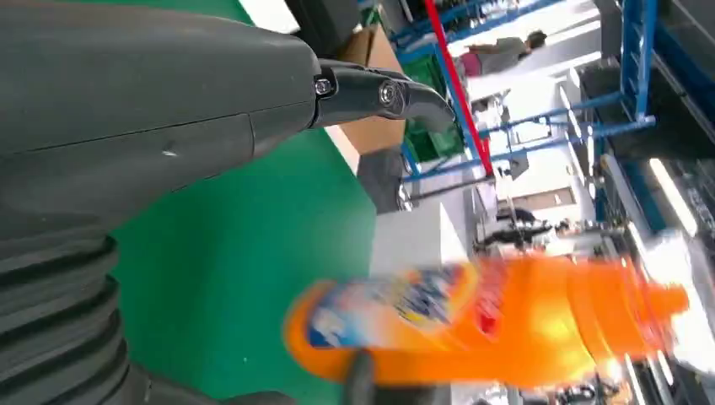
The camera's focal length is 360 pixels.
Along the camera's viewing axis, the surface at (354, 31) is 0.906 metres out.
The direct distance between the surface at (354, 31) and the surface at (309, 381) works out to 0.794 metres.
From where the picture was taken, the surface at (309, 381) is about 0.580 metres away.
